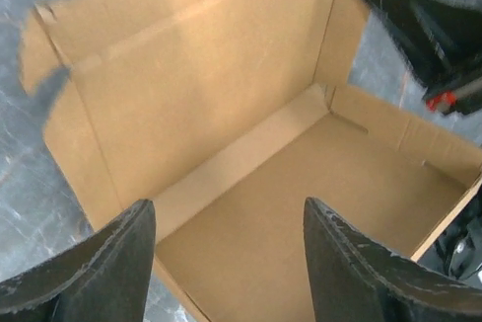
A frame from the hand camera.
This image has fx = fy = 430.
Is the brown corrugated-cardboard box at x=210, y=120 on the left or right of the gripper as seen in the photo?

left

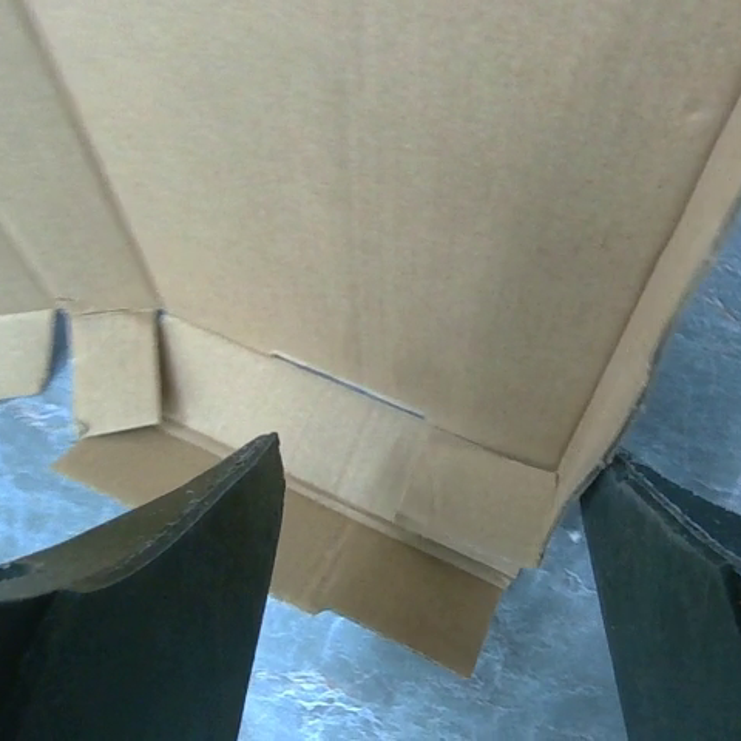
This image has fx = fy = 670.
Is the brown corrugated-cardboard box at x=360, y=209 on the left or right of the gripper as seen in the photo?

left

